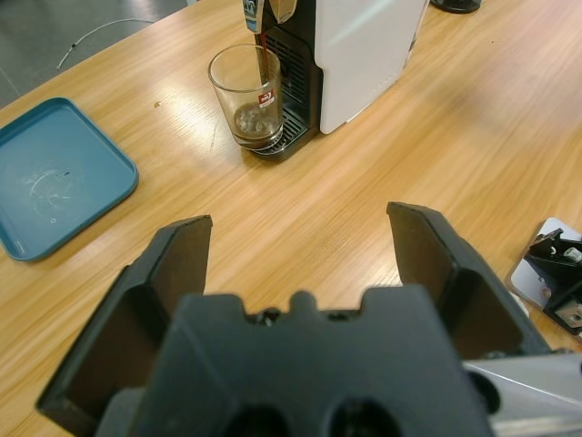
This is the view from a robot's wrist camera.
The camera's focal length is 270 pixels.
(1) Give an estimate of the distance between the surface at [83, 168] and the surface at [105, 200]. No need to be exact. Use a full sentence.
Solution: distance from the surface at [83, 168] to the surface at [105, 200] is roughly 7 cm
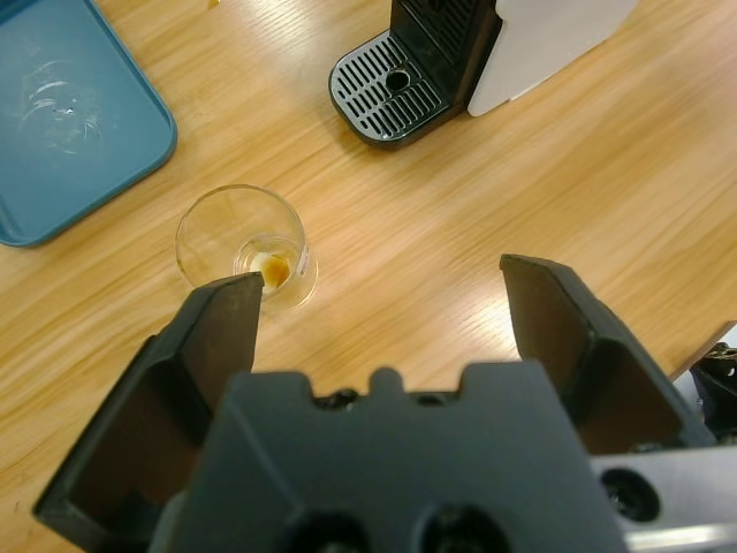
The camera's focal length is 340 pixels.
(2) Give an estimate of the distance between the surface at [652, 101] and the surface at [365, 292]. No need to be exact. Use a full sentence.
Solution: distance from the surface at [652, 101] to the surface at [365, 292] is roughly 32 cm
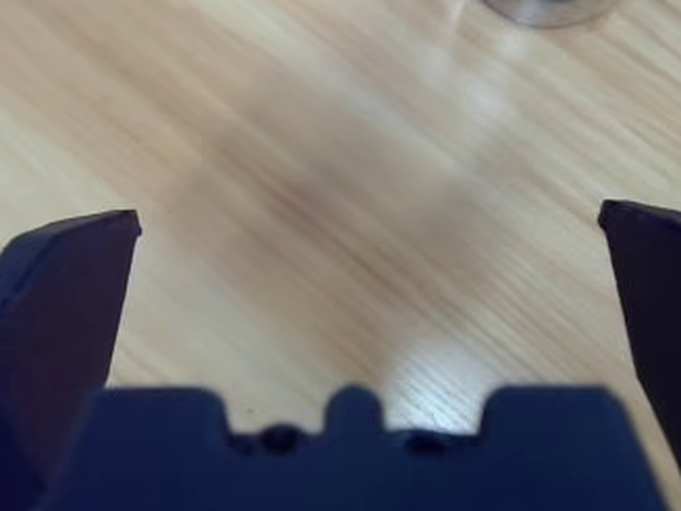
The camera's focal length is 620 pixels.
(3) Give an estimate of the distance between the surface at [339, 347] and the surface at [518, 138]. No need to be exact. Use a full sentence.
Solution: distance from the surface at [339, 347] to the surface at [518, 138] is roughly 10 cm
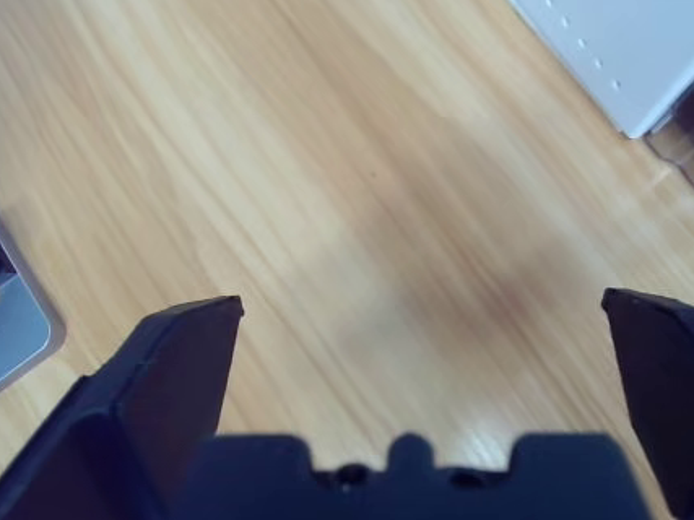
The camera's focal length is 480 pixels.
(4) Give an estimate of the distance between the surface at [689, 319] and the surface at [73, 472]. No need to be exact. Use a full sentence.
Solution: distance from the surface at [689, 319] to the surface at [73, 472] is roughly 10 cm
